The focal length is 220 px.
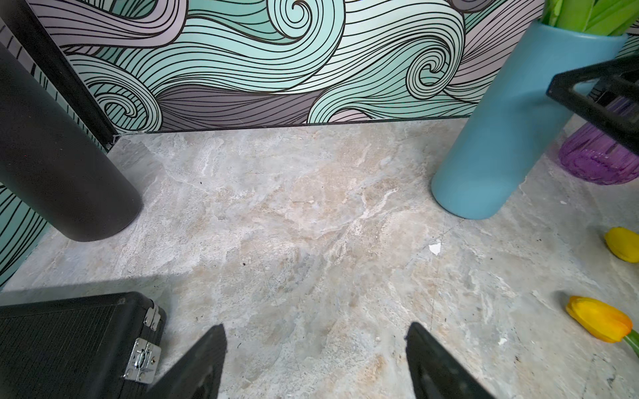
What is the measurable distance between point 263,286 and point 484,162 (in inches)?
12.16

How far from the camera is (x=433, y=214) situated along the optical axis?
34.9 centimetres

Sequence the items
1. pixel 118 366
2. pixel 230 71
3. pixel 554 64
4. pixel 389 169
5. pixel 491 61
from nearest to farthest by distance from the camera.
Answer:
pixel 118 366 < pixel 554 64 < pixel 389 169 < pixel 230 71 < pixel 491 61

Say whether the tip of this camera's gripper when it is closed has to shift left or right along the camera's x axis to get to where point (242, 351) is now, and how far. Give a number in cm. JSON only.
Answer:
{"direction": "left", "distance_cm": 7.6}

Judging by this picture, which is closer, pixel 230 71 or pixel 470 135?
pixel 470 135

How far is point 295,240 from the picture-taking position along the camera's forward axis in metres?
0.321

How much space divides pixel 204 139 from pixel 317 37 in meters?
0.298

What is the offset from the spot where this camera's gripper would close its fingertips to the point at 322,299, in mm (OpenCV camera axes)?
(8, 57, 173)

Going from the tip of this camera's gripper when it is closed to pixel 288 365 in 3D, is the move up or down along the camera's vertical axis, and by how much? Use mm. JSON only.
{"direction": "down", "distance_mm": 104}

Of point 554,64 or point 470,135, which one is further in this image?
point 470,135

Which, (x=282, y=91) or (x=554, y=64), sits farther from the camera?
(x=282, y=91)

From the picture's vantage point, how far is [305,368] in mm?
226

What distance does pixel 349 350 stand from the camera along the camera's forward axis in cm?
23.6

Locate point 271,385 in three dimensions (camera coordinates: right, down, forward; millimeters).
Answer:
(-43, 165, 218)

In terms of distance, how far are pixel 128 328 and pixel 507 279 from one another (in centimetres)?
41.5

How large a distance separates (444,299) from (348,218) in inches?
6.12

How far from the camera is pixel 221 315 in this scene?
0.845ft

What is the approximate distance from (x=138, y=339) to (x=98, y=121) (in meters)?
0.496

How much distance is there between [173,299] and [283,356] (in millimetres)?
147

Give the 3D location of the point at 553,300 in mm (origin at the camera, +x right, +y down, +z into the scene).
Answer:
(286, 108, 268)

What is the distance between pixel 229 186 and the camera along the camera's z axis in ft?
1.277

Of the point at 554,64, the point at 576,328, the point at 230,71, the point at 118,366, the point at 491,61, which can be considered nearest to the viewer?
the point at 118,366

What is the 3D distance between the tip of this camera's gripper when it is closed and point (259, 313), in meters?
0.189

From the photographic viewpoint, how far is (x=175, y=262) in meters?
0.299

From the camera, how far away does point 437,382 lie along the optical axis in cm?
7.1

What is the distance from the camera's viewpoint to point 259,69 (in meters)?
0.456

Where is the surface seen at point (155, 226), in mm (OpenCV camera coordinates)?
(-240, 31, 336)
